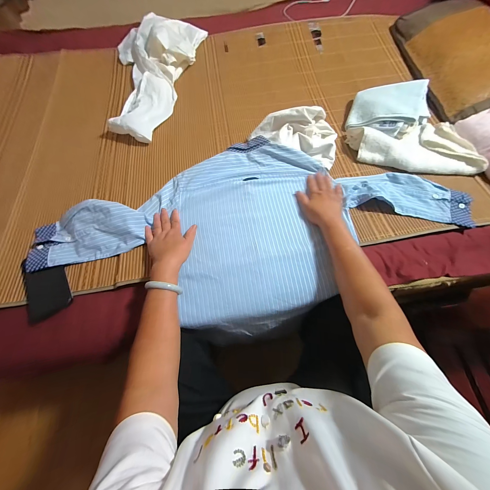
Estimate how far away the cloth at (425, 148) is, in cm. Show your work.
Opposite edges: (351, 148), (475, 148)
Actual size ≈ 35.5 cm
Size in the image = 475 - 351 = 124 px
Focal length ≈ 210 px
Depth = focal length × actual size / size in the image = 210 × 35.5 / 124 = 60.1 cm
